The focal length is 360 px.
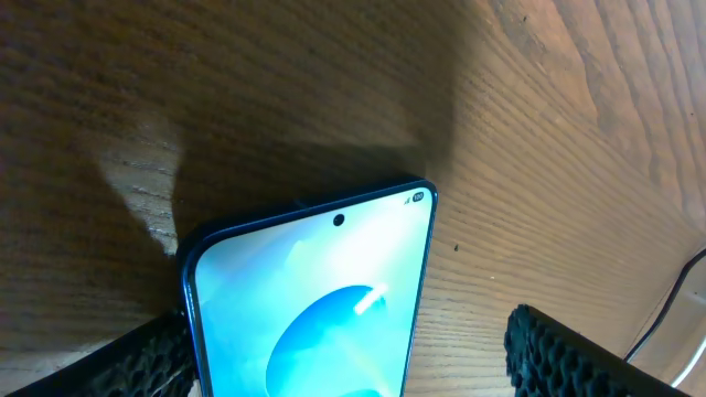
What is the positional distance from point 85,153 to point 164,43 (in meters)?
0.03

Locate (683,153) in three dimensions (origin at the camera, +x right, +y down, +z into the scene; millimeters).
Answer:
(213, -29, 231)

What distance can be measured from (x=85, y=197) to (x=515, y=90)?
0.428 ft

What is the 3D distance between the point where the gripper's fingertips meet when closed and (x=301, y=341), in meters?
0.02

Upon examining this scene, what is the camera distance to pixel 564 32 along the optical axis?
0.13m

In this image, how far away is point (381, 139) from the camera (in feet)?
0.34

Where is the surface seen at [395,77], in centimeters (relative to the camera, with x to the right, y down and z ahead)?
(1.1, -3.4, 9.9)

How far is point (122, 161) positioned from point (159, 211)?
0.01 metres

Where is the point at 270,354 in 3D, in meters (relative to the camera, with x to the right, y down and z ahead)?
(-0.022, 0.041, 0.093)

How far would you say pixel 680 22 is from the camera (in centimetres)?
16.7

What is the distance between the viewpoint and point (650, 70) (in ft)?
0.56

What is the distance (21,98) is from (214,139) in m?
0.03

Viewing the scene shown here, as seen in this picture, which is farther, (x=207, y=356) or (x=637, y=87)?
(x=637, y=87)

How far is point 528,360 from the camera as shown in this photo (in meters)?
0.09

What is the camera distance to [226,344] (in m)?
0.08

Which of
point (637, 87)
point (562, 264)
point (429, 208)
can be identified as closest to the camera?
point (429, 208)

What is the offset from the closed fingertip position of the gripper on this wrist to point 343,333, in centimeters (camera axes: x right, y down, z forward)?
(-0.3, 0.7, 1.3)

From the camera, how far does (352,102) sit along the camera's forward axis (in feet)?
0.31

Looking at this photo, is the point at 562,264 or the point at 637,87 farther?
the point at 562,264

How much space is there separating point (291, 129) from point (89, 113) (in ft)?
0.14

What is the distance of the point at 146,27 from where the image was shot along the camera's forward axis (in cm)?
6.7

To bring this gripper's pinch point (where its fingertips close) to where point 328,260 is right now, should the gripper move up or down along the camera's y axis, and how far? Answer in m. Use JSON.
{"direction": "up", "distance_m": 0.017}

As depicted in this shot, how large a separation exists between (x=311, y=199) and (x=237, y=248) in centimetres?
2.8

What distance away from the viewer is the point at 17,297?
0.07 m

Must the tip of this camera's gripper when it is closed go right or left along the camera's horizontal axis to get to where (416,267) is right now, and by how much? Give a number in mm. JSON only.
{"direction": "right", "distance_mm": 21}

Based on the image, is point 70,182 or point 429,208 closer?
point 70,182

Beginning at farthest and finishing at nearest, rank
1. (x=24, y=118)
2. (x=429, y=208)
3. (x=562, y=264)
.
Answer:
(x=562, y=264), (x=429, y=208), (x=24, y=118)
